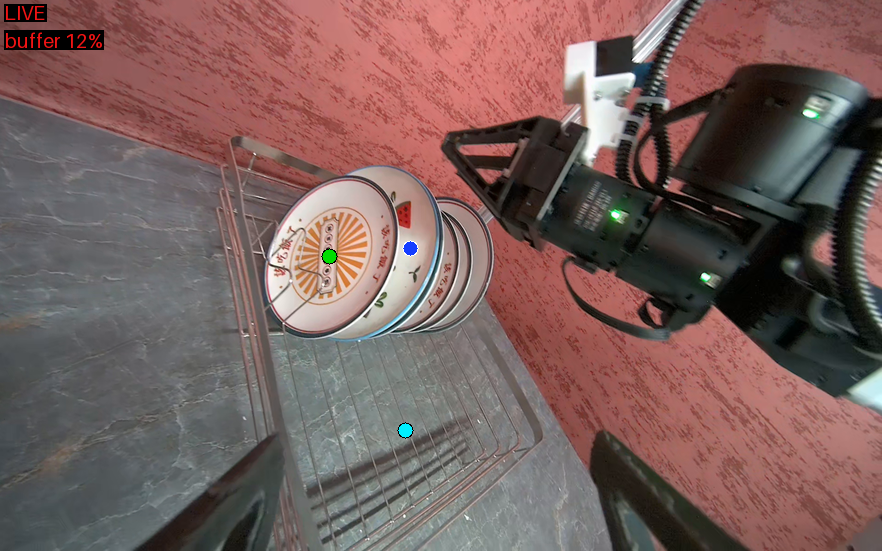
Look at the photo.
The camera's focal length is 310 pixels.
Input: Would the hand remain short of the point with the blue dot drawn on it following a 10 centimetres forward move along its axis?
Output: Yes
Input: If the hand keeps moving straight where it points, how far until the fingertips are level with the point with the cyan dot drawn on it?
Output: 20.9 centimetres
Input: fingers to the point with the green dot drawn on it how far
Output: 29.7 centimetres
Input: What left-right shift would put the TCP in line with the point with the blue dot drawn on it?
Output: 2.7 centimetres to the left
